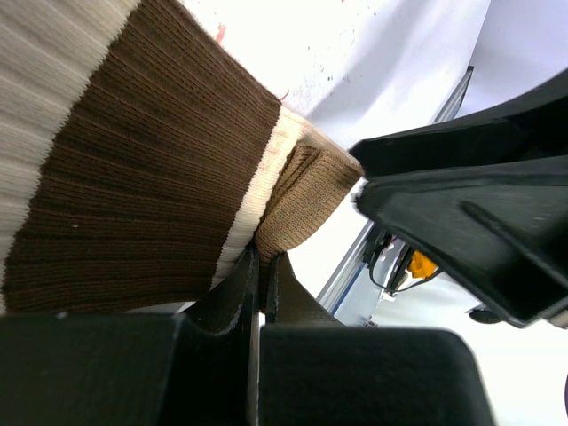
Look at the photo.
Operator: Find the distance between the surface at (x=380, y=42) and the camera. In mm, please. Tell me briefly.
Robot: That's 192 mm.
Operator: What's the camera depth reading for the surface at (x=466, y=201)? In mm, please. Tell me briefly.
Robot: About 117 mm from the camera.
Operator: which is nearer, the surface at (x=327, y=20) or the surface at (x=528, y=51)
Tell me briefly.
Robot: The surface at (x=327, y=20) sits closer.
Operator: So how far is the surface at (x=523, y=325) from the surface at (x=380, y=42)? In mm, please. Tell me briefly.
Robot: approx 156 mm
